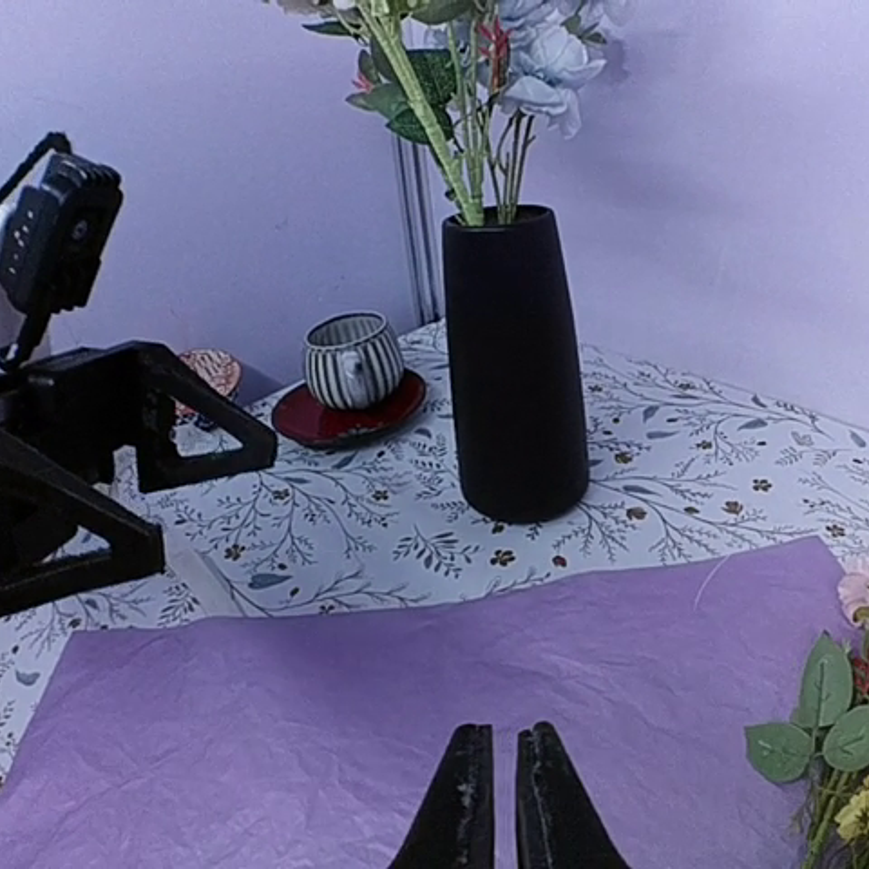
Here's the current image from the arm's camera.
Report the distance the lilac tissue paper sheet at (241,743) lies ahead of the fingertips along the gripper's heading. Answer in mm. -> 129 mm.
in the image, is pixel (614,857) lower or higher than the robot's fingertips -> Lower.
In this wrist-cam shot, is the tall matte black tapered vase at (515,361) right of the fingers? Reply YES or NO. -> YES.
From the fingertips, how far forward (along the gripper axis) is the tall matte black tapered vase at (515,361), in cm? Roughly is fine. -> 30 cm.
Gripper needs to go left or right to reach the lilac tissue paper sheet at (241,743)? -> Left.
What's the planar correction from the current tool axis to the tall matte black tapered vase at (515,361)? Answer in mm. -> Right by 13 mm, then down by 35 mm.
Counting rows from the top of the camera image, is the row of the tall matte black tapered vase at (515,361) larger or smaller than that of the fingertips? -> Smaller.
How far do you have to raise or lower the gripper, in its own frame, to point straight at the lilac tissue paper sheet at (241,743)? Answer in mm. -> Down by 193 mm.
